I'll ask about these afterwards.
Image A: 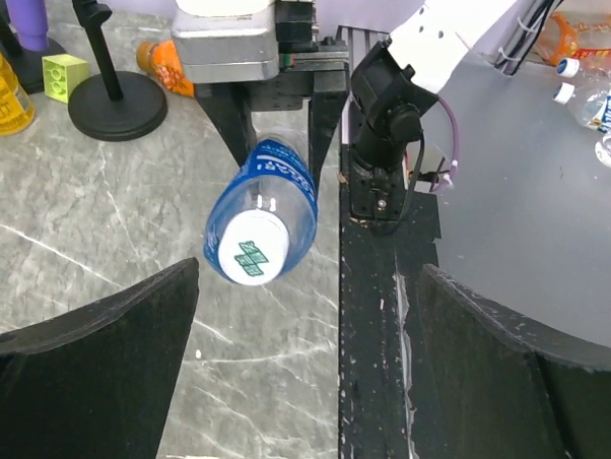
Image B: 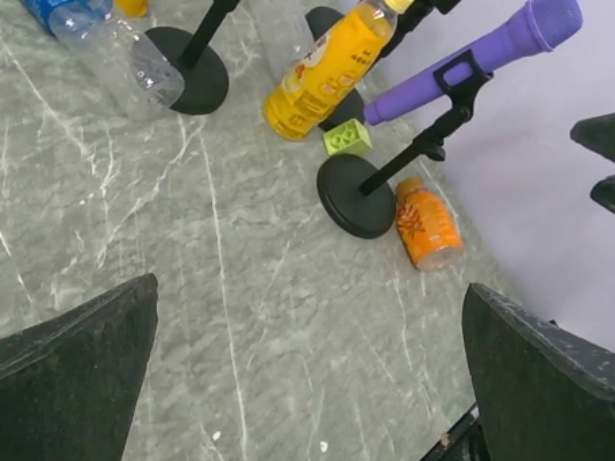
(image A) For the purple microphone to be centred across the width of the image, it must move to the right.
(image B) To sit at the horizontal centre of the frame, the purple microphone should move left.
